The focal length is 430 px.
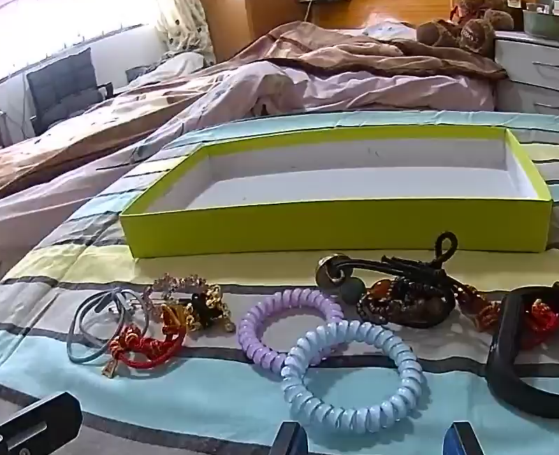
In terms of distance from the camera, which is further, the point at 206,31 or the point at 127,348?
the point at 206,31

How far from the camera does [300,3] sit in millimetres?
2446

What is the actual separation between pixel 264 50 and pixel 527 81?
1.504m

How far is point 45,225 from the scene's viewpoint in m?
0.714

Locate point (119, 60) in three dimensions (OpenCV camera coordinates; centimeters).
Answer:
(-115.8, -121.3, 275.3)

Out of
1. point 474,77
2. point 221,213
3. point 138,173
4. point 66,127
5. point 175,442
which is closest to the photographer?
point 175,442

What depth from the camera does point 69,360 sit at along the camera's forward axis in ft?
0.709

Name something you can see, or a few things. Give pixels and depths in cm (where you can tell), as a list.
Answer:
- purple coil tie (288, 323)
- black band (550, 358)
- shallow lime-green box (341, 229): 24.6 cm
- pale blue coil tie (355, 379)

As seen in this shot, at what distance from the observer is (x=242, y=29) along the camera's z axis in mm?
2443

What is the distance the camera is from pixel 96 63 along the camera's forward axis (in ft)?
8.762

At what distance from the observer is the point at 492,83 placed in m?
1.244

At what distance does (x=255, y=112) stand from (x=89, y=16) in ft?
7.979

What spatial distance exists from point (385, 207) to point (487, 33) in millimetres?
1296

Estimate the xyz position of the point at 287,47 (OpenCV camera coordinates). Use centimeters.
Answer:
(0.1, -92.4, 208.4)

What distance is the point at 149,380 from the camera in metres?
0.191

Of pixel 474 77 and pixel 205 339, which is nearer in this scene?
pixel 205 339

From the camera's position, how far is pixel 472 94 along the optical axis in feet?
3.884

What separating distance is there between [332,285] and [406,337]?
0.156 ft
